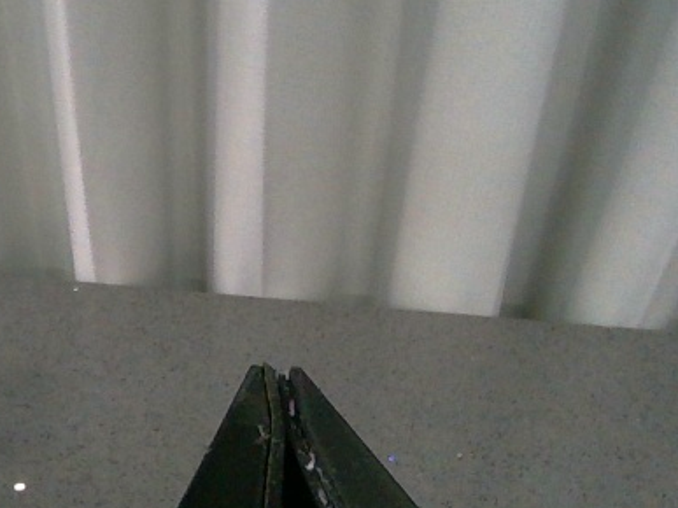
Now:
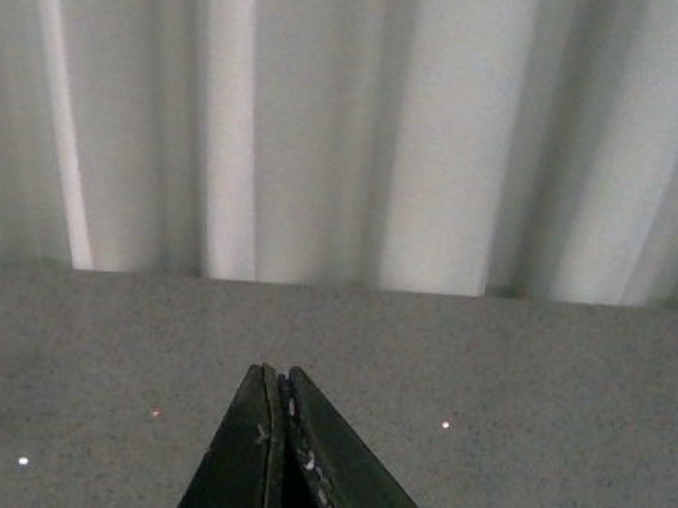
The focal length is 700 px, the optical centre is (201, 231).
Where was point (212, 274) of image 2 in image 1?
[219, 289]
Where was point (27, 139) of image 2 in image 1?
[30, 147]
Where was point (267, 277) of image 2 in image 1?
[275, 293]
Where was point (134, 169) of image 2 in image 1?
[139, 179]
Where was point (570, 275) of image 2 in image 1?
[588, 296]
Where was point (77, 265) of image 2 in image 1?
[80, 277]
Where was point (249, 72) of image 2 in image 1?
[260, 83]
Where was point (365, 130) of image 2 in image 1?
[378, 143]
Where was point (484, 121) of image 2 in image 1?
[503, 137]
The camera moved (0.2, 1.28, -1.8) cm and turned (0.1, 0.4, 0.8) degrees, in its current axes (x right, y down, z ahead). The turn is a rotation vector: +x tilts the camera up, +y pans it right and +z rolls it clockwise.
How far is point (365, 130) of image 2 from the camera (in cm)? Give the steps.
Same point in image 1: (378, 143)
Lens distortion: small
Without the rotation = (378, 143) rotated by (-0.1, -0.4, -0.8) degrees = (372, 142)
Disparity in y = 142 - 130 = 12 px
Pixels from centre = 142 - 231 = -89 px
Depth = (focal length * move down - pixels from centre * move ahead) / disparity = (700 * 1.28 - (-89) * (-1.8)) / 12 = (896 - 160.2) / 12 = 735.8 / 12 = 61.3 cm
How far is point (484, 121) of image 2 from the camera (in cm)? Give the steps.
Same point in image 1: (503, 137)
Lens distortion: small
Without the rotation = (503, 137) rotated by (-0.1, -0.4, -0.8) degrees = (496, 134)
Disparity in y = 134 - 121 = 13 px
Pixels from centre = 134 - 231 = -97 px
Depth = (focal length * move down - pixels from centre * move ahead) / disparity = (700 * 1.28 - (-97) * (-1.8)) / 13 = (896 - 174.6) / 13 = 721.4 / 13 = 55.5 cm
